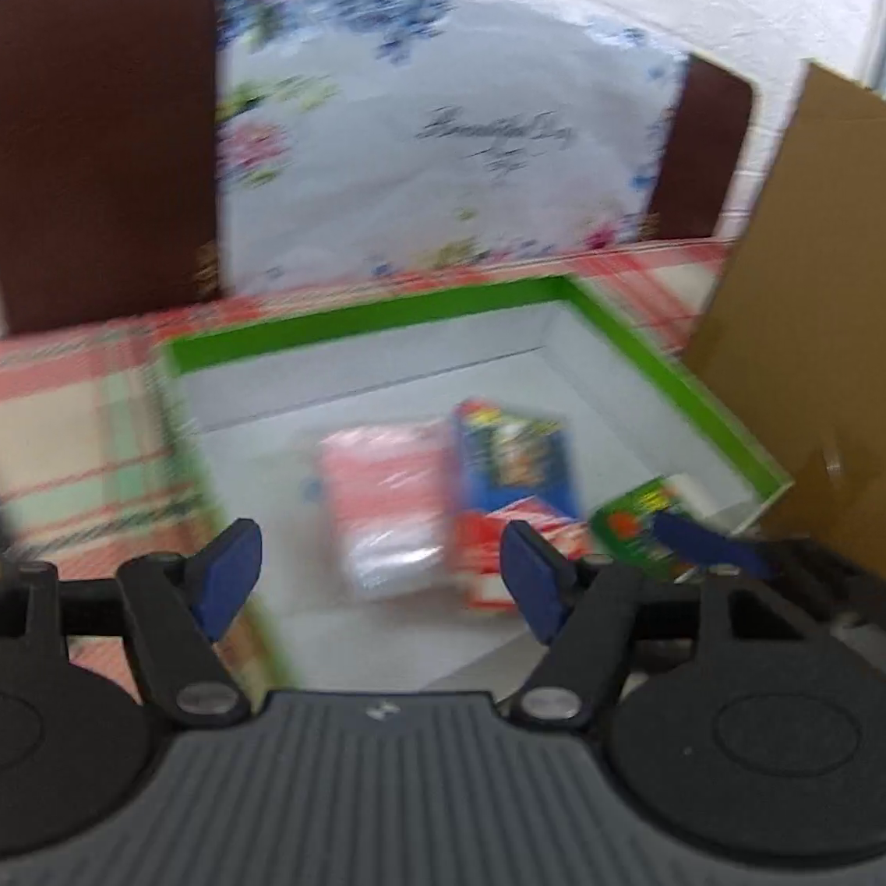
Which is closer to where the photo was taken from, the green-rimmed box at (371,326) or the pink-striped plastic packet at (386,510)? pink-striped plastic packet
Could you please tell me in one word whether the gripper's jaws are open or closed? Open
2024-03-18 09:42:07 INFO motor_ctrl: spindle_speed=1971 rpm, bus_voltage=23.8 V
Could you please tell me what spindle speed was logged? 1971 rpm
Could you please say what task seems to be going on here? Picking or placing small packaged items in a box
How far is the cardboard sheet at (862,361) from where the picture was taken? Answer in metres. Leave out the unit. 0.238
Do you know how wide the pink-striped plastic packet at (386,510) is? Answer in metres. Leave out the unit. 0.055
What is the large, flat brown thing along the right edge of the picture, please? It is a piece of cardboard.
